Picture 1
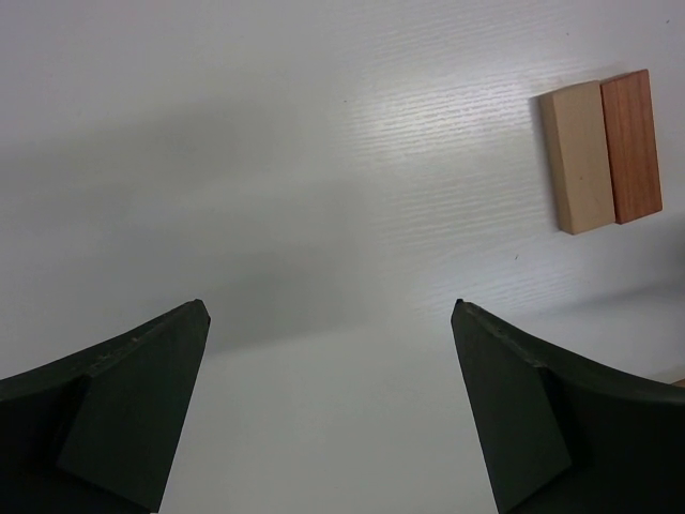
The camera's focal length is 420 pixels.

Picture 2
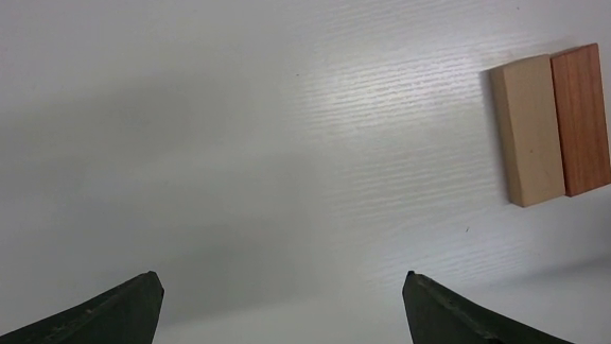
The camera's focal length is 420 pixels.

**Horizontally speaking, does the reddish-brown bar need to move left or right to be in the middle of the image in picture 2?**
left

